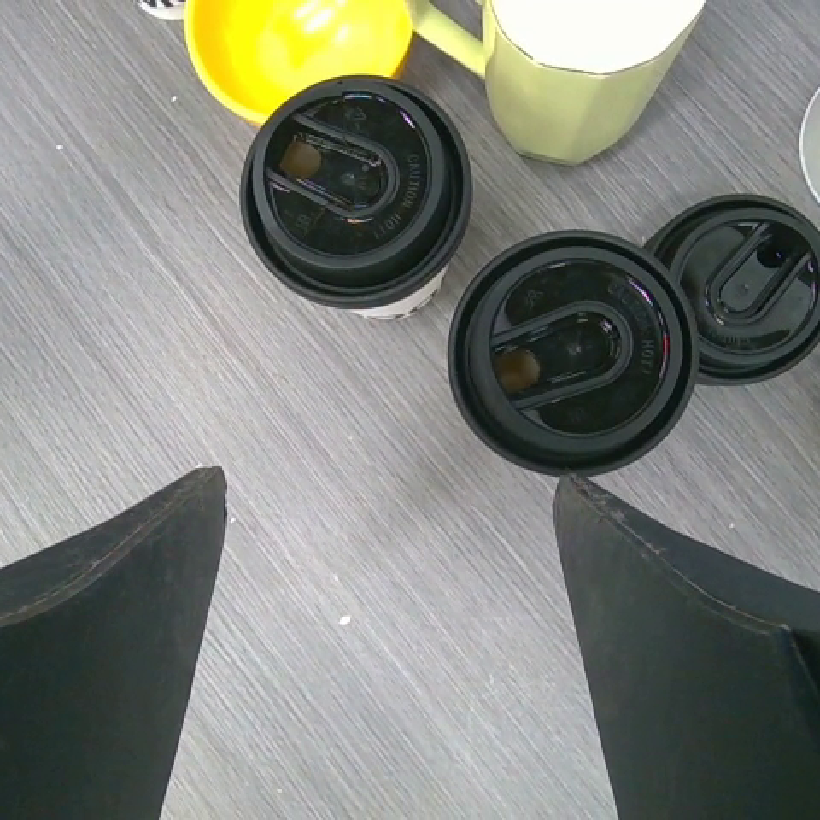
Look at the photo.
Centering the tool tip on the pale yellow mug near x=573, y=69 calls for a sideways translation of 6.6 cm to the right.
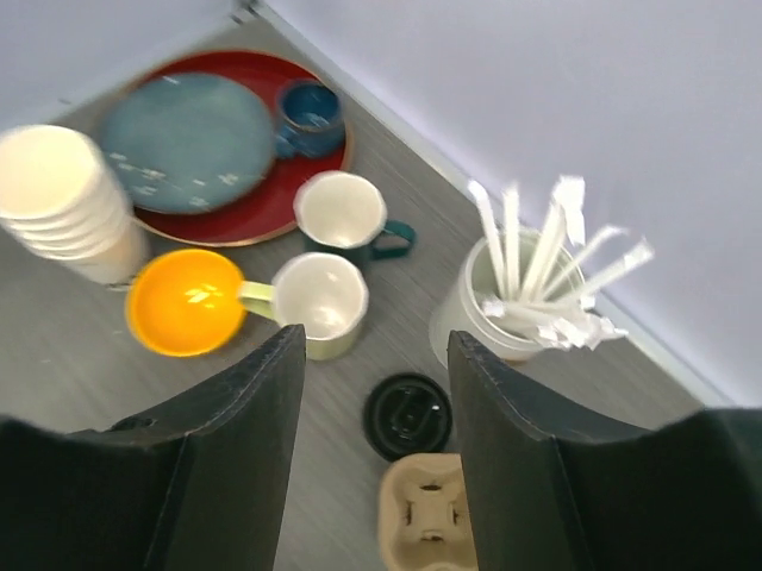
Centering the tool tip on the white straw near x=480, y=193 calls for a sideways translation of 7.8 cm to the right.
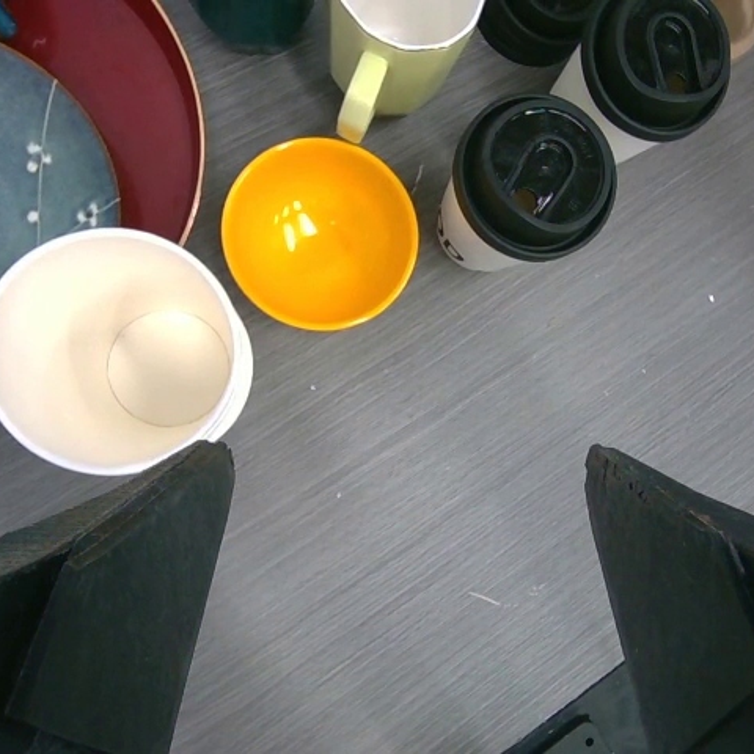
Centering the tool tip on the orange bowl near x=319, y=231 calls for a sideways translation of 5.9 cm to the left.
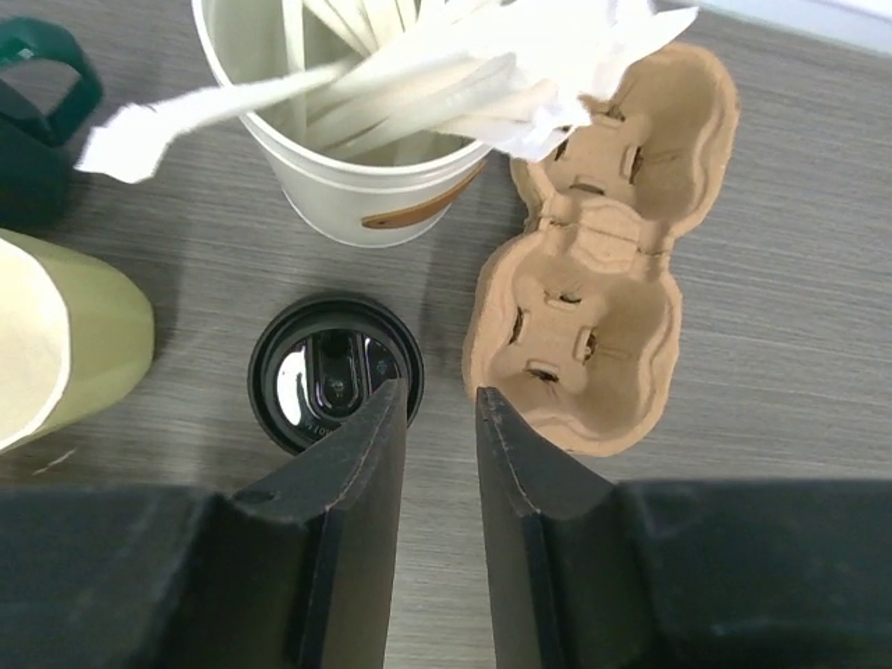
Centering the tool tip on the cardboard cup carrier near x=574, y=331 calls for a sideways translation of 7.4 cm to the right.
